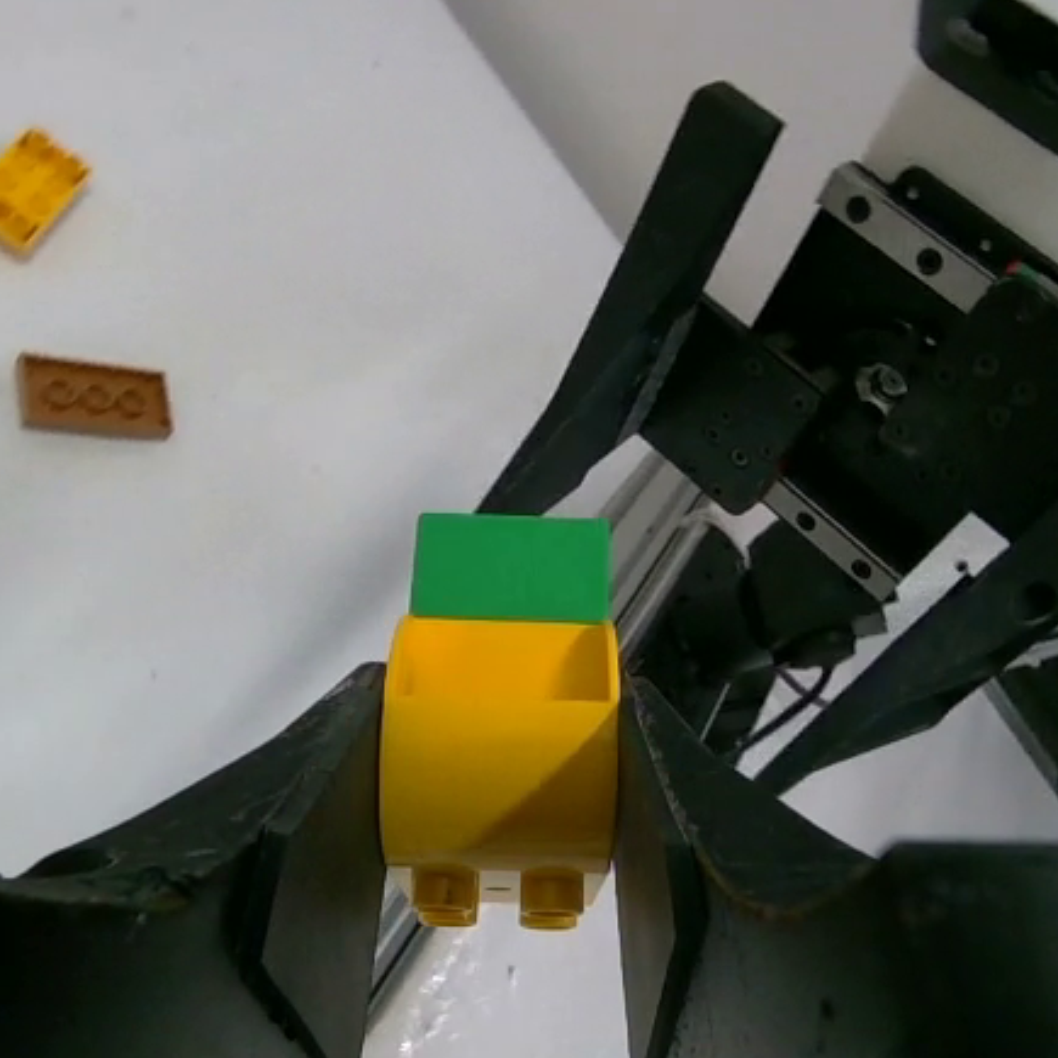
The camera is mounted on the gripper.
Ranking the yellow brick at (x=35, y=181) and the green lego by depth, the farther comes out as the yellow brick.
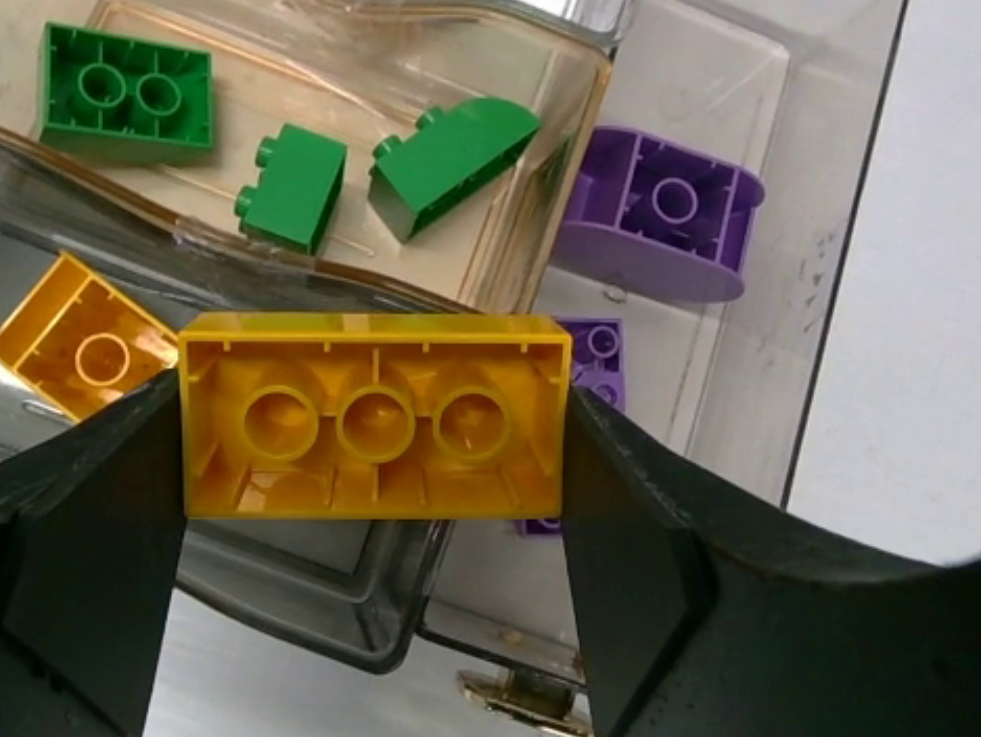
Ranking the yellow lego at (x=80, y=344) and the yellow rectangular plastic brick at (x=316, y=415) by depth, the farther comes out as the yellow lego.
